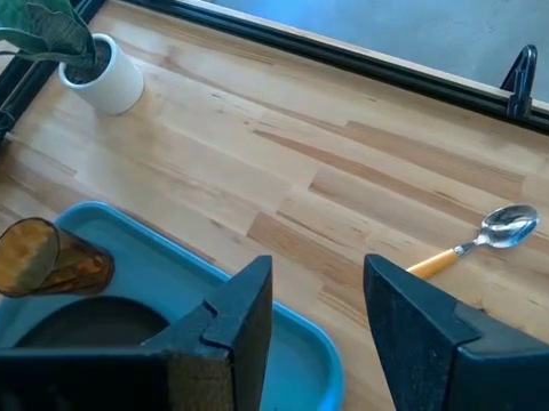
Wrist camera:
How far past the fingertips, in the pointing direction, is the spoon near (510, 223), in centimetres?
28.7 cm

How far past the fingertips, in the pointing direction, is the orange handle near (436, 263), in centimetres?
28.1 cm

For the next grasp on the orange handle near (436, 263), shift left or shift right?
right

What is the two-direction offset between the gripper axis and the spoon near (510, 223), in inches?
right: 9.5 in and down: 4.3 in

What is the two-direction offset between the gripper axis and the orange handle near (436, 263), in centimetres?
right: 16.1 cm and down: 15.6 cm

